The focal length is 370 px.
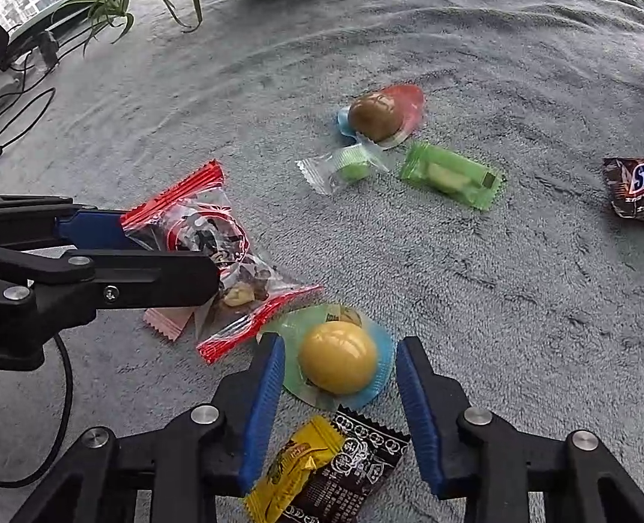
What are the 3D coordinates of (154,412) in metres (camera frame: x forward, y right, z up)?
(0.140, -0.074, -0.066)

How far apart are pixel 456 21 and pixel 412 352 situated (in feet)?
0.795

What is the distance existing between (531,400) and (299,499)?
89mm

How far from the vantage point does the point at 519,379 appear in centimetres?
11.6

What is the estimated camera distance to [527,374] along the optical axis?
0.116 metres

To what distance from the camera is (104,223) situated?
0.461 ft

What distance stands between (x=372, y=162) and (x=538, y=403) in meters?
0.124

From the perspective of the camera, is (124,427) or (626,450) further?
(124,427)

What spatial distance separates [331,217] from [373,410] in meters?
0.085

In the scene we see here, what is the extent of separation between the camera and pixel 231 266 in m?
0.135

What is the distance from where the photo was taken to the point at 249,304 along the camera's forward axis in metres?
0.137

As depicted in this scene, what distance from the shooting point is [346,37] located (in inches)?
9.04

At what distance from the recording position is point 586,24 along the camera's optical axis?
0.200m

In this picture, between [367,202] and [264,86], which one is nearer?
[367,202]

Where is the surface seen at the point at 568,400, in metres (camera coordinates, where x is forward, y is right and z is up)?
(0.107, 0.090, -0.052)

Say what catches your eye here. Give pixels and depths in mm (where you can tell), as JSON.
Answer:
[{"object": "green packet", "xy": [454, 175], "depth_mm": 156}, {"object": "brown ball candy", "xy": [376, 114], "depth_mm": 169}, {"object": "cable", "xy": [68, 400]}, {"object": "small clear candy", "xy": [346, 167]}, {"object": "yellow ball candy", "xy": [337, 359], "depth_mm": 120}]

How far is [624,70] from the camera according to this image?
17.0cm
